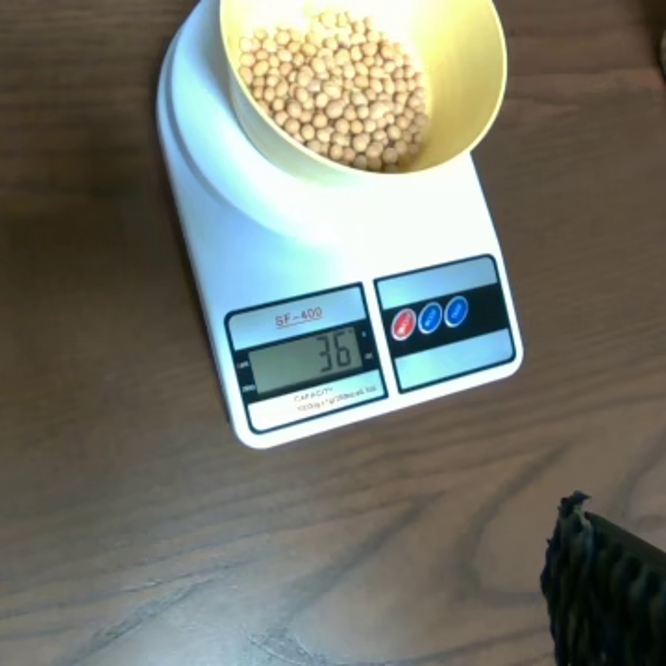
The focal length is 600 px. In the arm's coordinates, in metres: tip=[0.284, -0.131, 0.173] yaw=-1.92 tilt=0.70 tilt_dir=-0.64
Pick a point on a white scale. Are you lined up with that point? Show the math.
White scale: at (354, 283)
Where the gripper would land if lowered straight down: (173, 493)
Error right in the picture ≈ 0.077 m
Error up in the picture ≈ 0.095 m
Picture right, in the arm's axes = (cos(yaw), sin(yaw)) = (cos(-1.92), sin(-1.92)) = (-0.342, -0.940)
Picture up, in the arm's axes = (-sin(yaw), cos(yaw)) = (0.940, -0.342)
Move = error right · picture right + error up · picture up = 0.077 · (-0.342, -0.940) + 0.095 · (0.940, -0.342) = (0.063, -0.105) m
Target = tip + move = (0.284, -0.131) + (0.063, -0.105) = (0.347, -0.236) m
Distance to move = √(0.063² + (-0.105)²) = 0.122 m
Lined up (within 0.02 m)? 0.122 ≥ 0.02, so no
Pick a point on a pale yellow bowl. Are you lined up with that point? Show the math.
Pale yellow bowl: at (444, 28)
Where the gripper would land if lowered straight down: (173, 493)
Error right in the picture ≈ 0.106 m
Error up in the picture ≈ 0.203 m
Picture right, in the arm's axes = (cos(yaw), sin(yaw)) = (cos(-1.92), sin(-1.92)) = (-0.342, -0.940)
Picture up, in the arm's axes = (-sin(yaw), cos(yaw)) = (0.940, -0.342)
Move = error right · picture right + error up · picture up = 0.106 · (-0.342, -0.940) + 0.203 · (0.940, -0.342) = (0.155, -0.169) m
Target = tip + move = (0.284, -0.131) + (0.155, -0.169) = (0.439, -0.300) m
Distance to move = √(0.155² + (-0.169)²) = 0.229 m
Lined up (within 0.02 m)? 0.229 ≥ 0.02, so no
